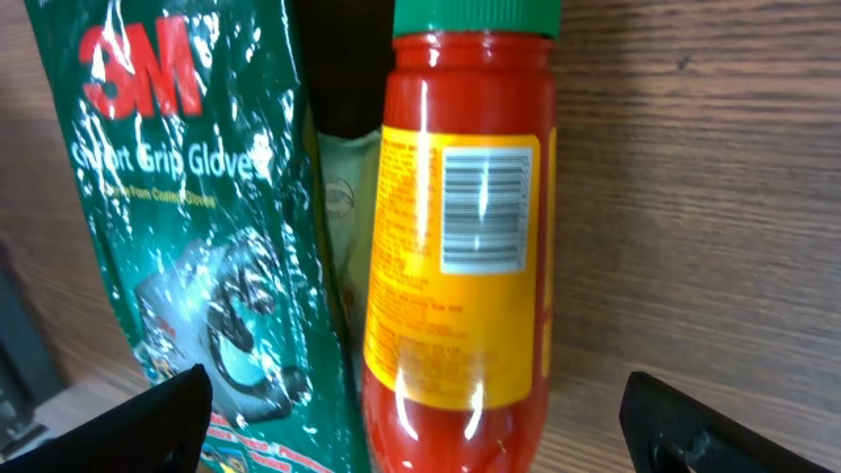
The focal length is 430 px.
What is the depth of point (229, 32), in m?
0.120
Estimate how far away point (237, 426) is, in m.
0.190
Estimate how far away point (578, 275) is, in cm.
14.6
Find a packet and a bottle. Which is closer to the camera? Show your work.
Packet: at (174, 71), depth ≈ 13.5 cm
Bottle: at (460, 293), depth ≈ 10.6 cm
Comparison: 10.6 < 13.5
Closer: bottle
